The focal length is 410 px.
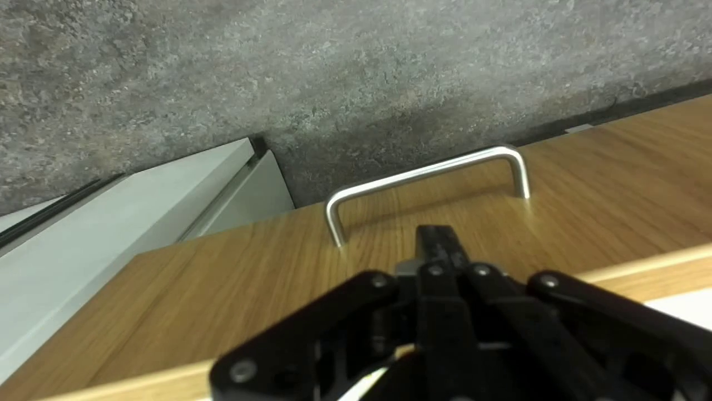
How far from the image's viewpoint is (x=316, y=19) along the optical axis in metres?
0.914

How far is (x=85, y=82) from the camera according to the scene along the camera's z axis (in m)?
0.998

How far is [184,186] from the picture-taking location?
63.1 centimetres

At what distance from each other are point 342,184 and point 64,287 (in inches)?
28.32

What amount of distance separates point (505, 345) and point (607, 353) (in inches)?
1.19

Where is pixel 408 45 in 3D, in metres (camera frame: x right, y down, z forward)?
(0.115, -0.350, 0.919)

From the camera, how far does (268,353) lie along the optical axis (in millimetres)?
91

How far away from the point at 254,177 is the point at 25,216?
1.539ft

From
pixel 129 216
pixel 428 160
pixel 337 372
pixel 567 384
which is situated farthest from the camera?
pixel 428 160

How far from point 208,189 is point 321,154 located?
417mm

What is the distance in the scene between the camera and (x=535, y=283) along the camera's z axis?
121mm

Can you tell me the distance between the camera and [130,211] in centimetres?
58.3

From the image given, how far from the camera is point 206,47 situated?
951 millimetres

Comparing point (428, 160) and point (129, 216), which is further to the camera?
point (428, 160)

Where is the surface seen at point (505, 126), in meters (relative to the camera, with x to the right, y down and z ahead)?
(0.352, -0.179, 0.970)

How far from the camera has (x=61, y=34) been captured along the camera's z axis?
3.159 feet

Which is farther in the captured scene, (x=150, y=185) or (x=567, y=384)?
(x=150, y=185)
